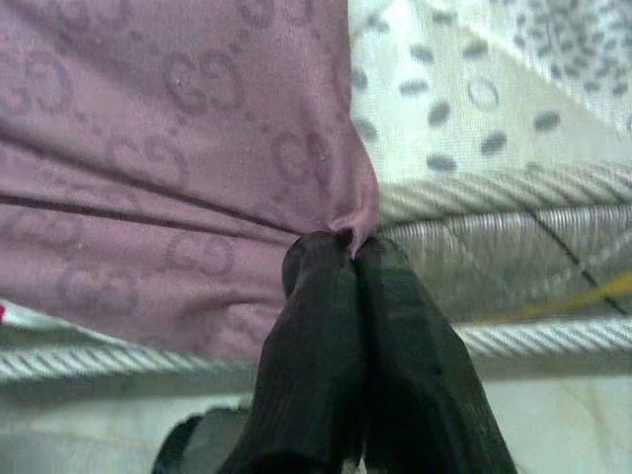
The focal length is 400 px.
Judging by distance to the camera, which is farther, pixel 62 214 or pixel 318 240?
pixel 62 214

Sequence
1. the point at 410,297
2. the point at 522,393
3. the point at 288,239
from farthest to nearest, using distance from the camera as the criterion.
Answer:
the point at 522,393 > the point at 288,239 > the point at 410,297

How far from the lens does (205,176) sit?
0.368 ft

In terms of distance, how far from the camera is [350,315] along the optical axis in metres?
0.063

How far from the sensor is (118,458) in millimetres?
476

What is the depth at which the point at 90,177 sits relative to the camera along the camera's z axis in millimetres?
115

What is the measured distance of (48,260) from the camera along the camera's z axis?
0.109m

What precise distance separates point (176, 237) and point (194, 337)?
0.089ft

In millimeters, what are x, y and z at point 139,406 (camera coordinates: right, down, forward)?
(-212, 209, 487)

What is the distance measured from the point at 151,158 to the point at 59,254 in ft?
0.117

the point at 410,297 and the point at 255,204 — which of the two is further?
the point at 255,204

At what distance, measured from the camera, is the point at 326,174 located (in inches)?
4.18

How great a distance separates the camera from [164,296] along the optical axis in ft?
0.337

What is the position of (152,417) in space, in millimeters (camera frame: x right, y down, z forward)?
(-195, 221, 483)

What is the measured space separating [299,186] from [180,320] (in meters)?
0.047

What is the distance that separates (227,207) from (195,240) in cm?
1.2

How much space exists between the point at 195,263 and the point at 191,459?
0.576 ft

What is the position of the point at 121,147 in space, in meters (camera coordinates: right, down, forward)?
(-0.055, -0.024, 0.114)

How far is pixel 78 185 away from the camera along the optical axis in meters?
0.116

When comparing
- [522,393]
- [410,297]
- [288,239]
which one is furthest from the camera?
[522,393]

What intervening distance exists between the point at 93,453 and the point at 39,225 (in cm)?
48.9

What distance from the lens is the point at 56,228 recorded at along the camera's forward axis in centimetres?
11.2

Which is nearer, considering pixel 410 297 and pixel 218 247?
pixel 410 297
